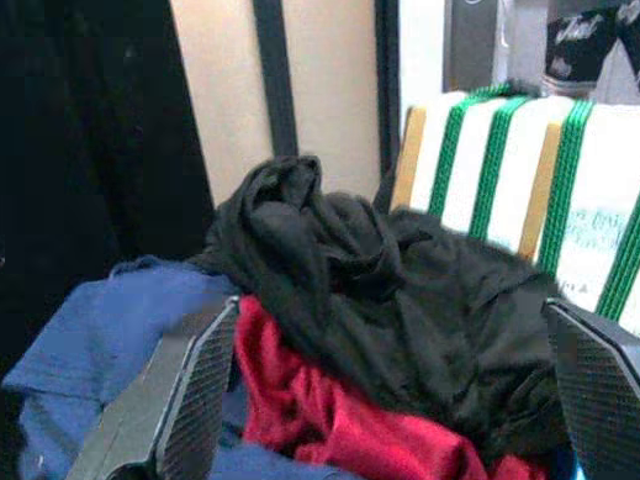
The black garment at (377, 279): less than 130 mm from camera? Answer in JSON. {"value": false}
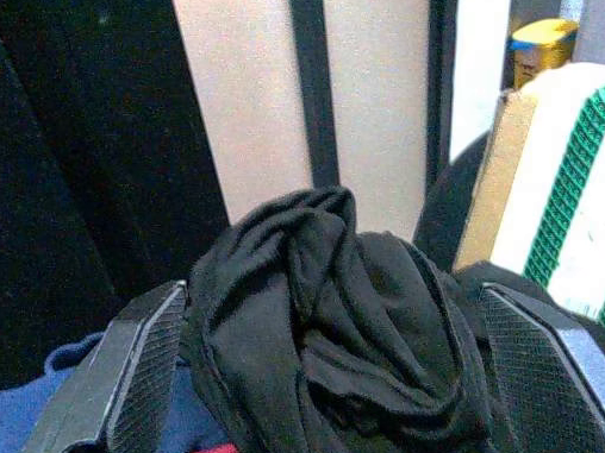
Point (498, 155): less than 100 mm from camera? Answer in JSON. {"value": false}
